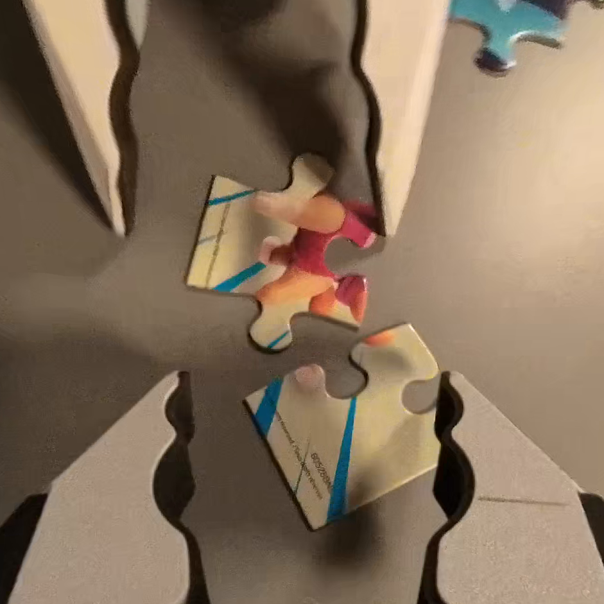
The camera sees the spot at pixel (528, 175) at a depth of 189 mm.
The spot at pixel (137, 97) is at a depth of 203 mm.
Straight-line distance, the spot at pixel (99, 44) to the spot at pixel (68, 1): 10 mm.
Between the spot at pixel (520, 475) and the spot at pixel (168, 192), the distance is 146 mm.
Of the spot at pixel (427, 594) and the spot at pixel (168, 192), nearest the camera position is the spot at pixel (427, 594).
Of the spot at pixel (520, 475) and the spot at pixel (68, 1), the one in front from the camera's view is the spot at pixel (520, 475).
